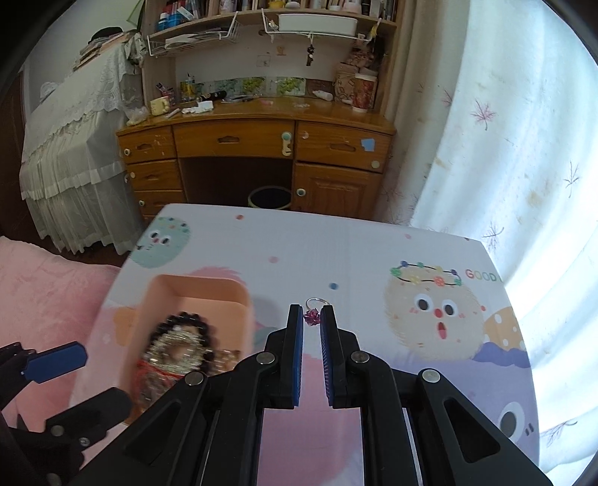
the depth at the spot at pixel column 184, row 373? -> 170 mm
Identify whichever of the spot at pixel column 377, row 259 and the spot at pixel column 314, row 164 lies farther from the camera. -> the spot at pixel column 314, row 164
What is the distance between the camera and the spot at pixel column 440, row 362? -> 215 mm
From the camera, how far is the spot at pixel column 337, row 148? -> 771 mm
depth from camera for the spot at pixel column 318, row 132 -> 737 mm
